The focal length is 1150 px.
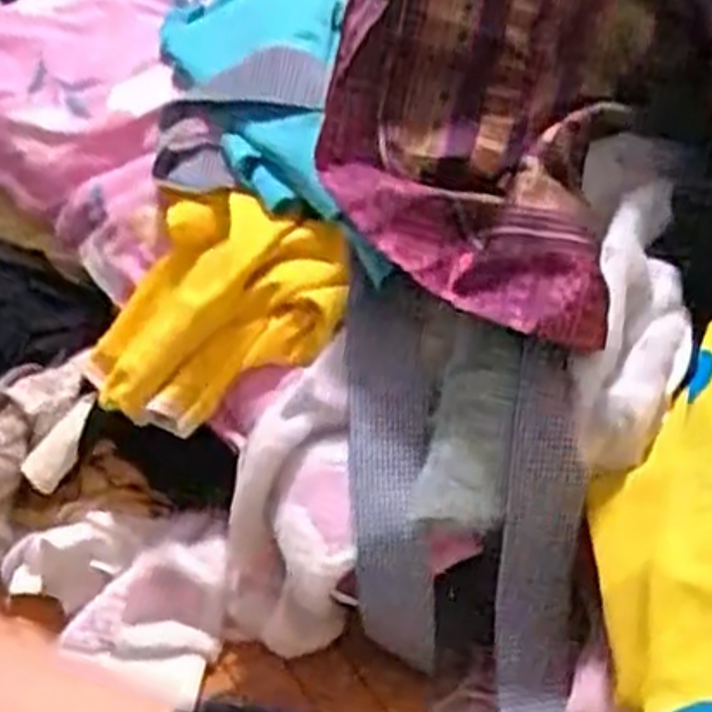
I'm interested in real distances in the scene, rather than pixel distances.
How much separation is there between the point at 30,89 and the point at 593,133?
0.442 metres

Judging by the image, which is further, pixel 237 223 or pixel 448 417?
pixel 237 223

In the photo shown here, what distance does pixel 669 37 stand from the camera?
72.4 centimetres

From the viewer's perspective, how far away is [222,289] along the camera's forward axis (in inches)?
28.67

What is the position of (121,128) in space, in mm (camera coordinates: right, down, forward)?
(-164, -160, 855)

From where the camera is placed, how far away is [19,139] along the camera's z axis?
35.54 inches

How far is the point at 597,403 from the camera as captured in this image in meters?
0.657

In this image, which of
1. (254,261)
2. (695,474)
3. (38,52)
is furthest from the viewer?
(38,52)

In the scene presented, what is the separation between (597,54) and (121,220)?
0.340 meters

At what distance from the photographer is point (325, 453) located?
2.197 ft

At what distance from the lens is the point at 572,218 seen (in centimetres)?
64.3

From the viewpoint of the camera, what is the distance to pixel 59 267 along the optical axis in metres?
0.933

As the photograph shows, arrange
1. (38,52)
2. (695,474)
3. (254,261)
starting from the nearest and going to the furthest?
1. (695,474)
2. (254,261)
3. (38,52)

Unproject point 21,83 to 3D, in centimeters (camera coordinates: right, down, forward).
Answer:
(-25.2, -20.6, 93.1)

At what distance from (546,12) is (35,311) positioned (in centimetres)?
47.7

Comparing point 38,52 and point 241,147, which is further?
point 38,52

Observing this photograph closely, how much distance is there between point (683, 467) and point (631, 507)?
0.037 meters

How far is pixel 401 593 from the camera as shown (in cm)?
66.8

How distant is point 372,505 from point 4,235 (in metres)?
0.439

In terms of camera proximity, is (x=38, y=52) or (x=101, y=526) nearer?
(x=101, y=526)

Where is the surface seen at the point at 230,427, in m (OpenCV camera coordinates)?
(-0.078, 0.046, 0.739)

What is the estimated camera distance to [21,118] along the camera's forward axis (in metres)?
0.911

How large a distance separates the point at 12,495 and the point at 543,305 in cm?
39.9
